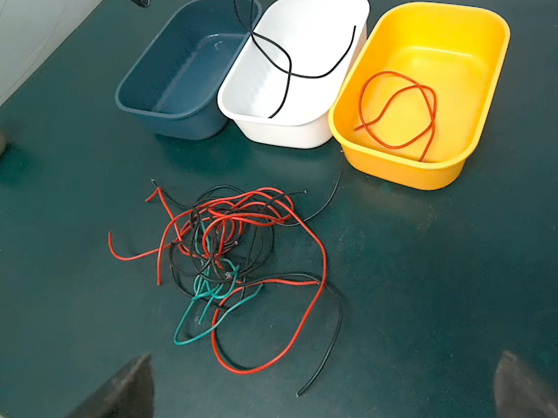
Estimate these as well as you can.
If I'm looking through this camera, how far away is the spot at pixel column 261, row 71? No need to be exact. 0.52 m.
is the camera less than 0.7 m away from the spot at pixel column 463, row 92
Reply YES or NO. YES.
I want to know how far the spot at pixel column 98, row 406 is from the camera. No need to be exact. 0.08 m.
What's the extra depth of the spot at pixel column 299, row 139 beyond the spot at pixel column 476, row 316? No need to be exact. 0.11 m.
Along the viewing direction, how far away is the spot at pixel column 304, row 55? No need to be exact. 0.54 m.
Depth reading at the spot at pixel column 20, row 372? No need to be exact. 0.43 m.
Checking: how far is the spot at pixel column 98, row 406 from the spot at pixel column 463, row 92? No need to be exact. 0.47 m.
